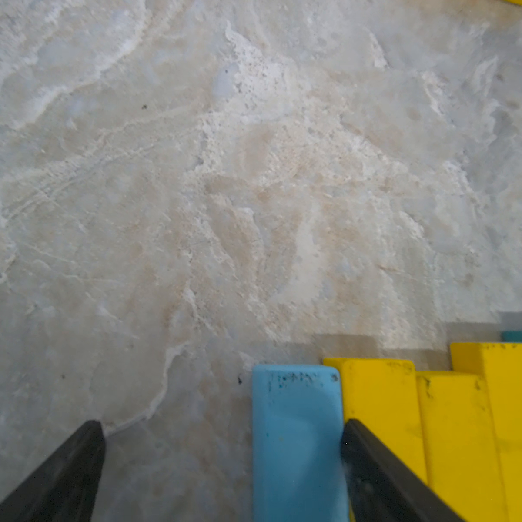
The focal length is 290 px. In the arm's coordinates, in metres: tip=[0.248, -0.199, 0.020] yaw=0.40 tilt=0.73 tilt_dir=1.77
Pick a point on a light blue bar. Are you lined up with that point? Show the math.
Light blue bar: pixel (296, 443)
Spot straight below the gripper: (217, 421)
Gap right in the picture ≈ 0.025 m
Gap up in the picture ≈ -0.004 m
Picture right, in the arm's axes = (cos(yaw), sin(yaw)) = (cos(0.40), sin(0.40)) = (0.921, 0.389)
Picture up, in the arm's axes = (-sin(yaw), cos(yaw)) = (-0.389, 0.921)
Move = gap right × picture right + gap up × picture up = 0.025 × (0.921, 0.389) + (-0.004) × (-0.389, 0.921) = (0.025, 0.006) m
New position = tip + move = (0.248, -0.199) + (0.025, 0.006) = (0.273, -0.193) m
Length of the move = √(0.025² + 0.006²) = 0.026 m
Lined up (within 0.02 m)? 0.026 ≥ 0.02, so no
